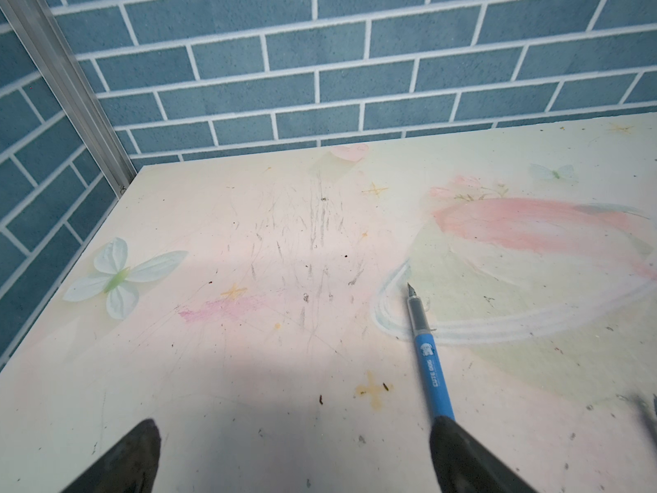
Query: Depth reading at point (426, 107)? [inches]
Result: 16.3
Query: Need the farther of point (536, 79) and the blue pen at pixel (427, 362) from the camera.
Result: point (536, 79)
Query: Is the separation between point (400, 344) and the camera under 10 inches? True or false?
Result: True.
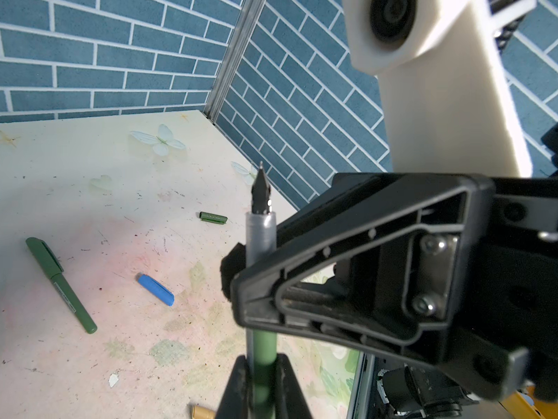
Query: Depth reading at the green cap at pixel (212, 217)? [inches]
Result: 18.4
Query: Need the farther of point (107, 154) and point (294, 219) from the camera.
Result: point (107, 154)
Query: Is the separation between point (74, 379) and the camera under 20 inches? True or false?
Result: True.
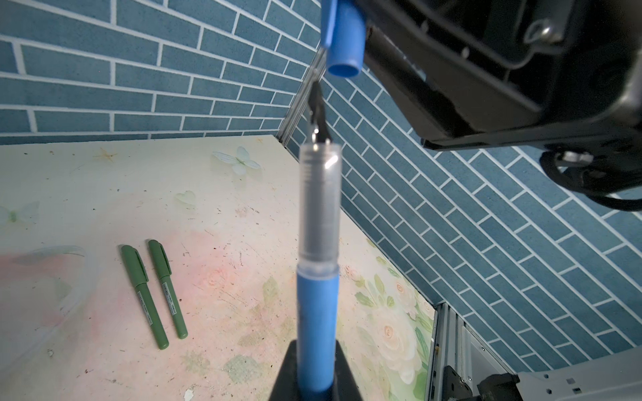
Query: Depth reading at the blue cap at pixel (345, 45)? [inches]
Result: 2.6
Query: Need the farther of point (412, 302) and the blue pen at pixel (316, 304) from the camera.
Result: point (412, 302)
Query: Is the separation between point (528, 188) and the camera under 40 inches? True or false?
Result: True.
